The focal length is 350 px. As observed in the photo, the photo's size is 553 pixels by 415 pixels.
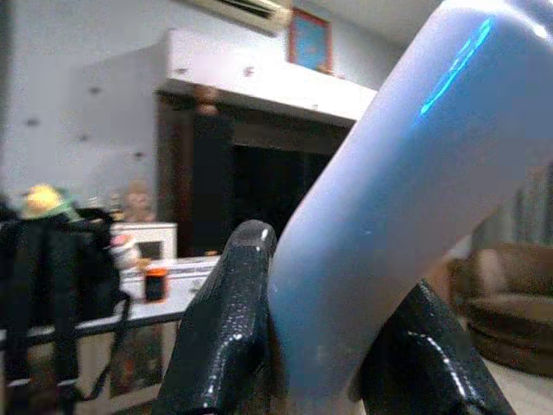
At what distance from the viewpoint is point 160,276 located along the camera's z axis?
1.01 meters

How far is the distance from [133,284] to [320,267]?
42.44 inches

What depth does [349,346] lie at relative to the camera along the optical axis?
6.4cm

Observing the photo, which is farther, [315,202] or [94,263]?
[94,263]

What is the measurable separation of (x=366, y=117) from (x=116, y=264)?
0.97 metres

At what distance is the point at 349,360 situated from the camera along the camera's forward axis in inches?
2.57

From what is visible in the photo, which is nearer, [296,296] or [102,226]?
[296,296]

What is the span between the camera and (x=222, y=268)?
0.217 feet

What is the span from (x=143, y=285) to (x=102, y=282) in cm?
14.8

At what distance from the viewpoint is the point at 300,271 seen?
6.1 cm

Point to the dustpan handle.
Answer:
[380, 207]

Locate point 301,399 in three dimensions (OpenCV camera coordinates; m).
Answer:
(0.005, 0.035, 0.062)

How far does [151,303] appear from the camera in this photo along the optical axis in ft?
3.26

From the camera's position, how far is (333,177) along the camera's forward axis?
0.200ft

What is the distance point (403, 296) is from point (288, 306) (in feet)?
0.07

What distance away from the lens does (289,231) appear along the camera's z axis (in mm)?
63

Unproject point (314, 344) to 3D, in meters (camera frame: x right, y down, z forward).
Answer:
(0.007, 0.026, 0.064)

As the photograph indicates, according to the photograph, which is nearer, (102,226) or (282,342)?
(282,342)
